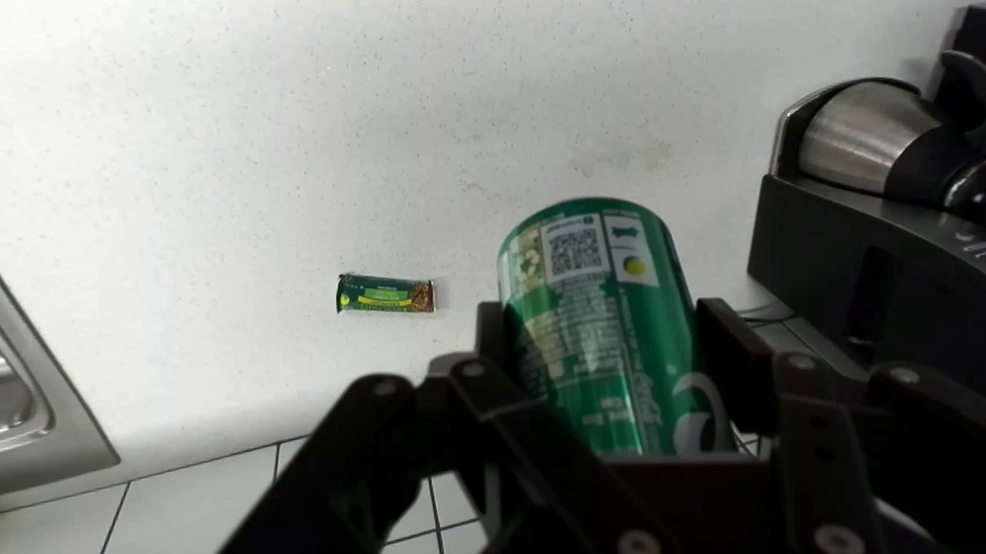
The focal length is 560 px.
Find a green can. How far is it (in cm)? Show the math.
Location: (594, 291)
Opposite edges: (516, 366), (693, 311)
Size in the image = √((693 − 516)² + (366 − 311)²) = 185 px
Actual size ≈ 5.0 cm
Depth = focal length × actual size ÷ size in the image = 560 × 5.0 ÷ 185 = 15.1 cm
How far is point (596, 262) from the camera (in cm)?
15.0
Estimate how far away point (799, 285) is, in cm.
75.5
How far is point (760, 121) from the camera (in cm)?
72.9
